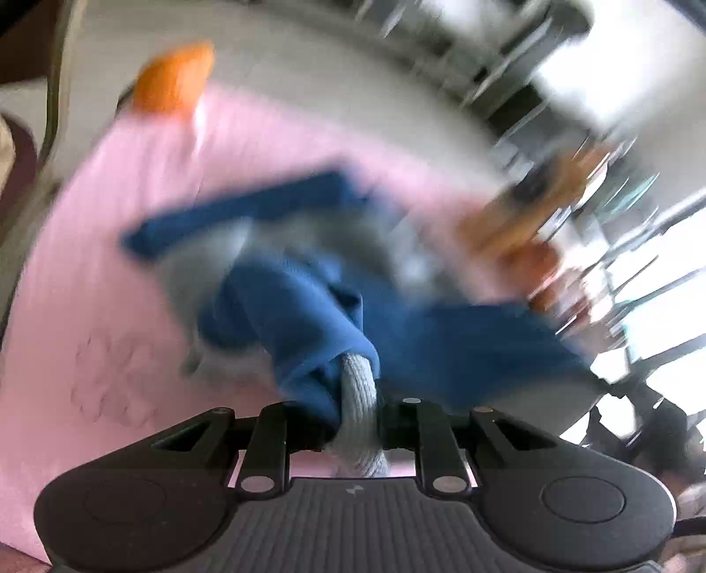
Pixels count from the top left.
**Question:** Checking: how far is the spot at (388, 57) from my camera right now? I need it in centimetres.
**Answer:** 172.5 centimetres

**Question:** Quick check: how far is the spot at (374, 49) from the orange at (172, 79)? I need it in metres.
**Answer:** 2.074 metres

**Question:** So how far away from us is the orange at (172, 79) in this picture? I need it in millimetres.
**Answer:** 264 millimetres

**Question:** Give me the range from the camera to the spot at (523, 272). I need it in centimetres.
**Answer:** 52.9 centimetres

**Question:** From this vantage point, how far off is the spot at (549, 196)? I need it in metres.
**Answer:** 0.396 metres

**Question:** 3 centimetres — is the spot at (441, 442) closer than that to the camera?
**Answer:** no

